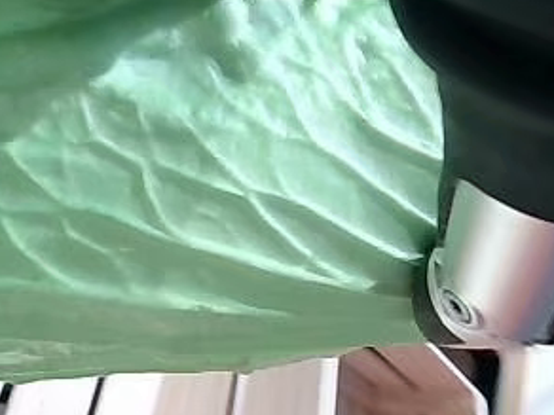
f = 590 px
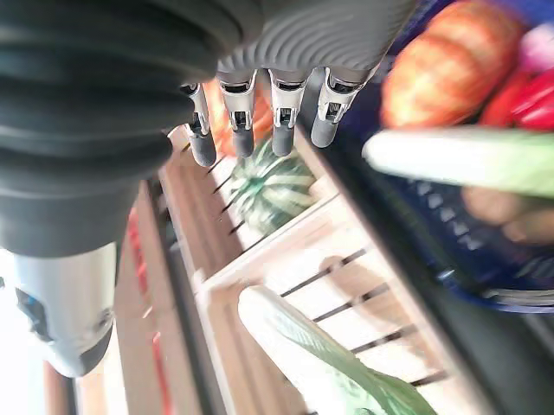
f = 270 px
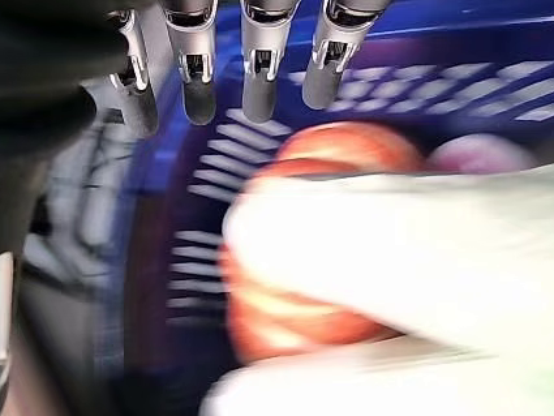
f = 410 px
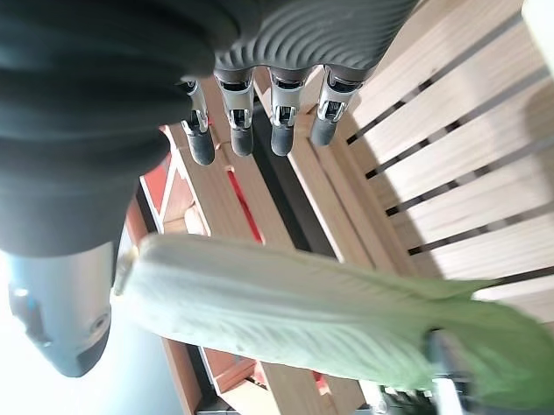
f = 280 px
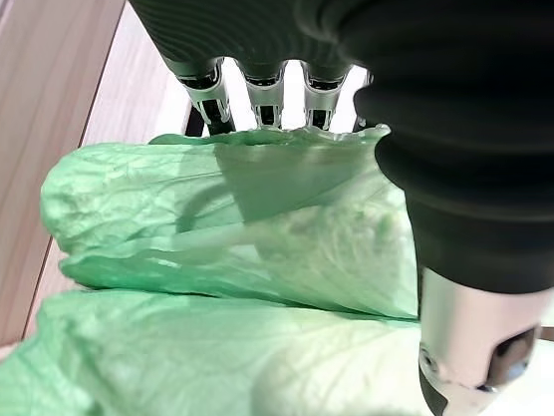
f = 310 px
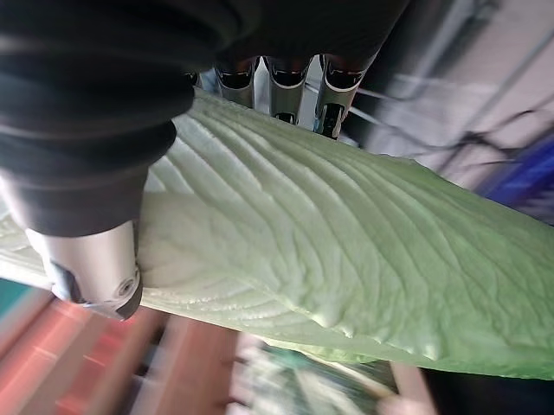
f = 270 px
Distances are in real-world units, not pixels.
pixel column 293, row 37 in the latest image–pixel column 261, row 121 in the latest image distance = 33 mm
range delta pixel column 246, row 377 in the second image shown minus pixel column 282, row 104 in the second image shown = 382 mm
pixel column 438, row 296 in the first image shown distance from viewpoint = 96 mm
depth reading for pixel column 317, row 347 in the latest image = 122 mm
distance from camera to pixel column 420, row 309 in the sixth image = 97 mm
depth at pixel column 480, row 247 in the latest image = 99 mm
